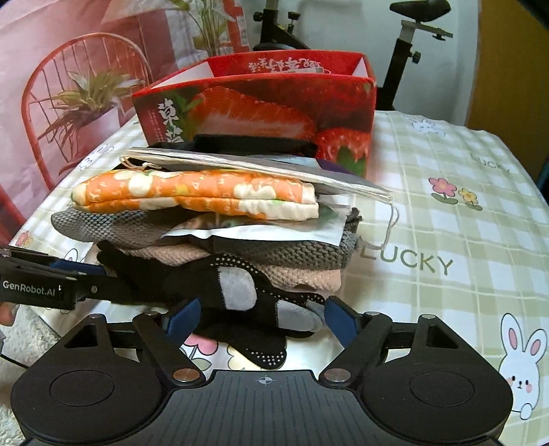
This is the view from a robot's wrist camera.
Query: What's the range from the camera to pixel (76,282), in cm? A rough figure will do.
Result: 13 centimeters
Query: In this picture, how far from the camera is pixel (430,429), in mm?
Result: 32 millimeters
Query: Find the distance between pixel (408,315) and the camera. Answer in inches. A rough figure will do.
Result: 7 inches
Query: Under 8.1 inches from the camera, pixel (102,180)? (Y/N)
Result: Y
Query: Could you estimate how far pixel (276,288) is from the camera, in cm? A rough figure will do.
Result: 16 centimeters
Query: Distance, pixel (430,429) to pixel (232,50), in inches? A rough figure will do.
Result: 45 inches
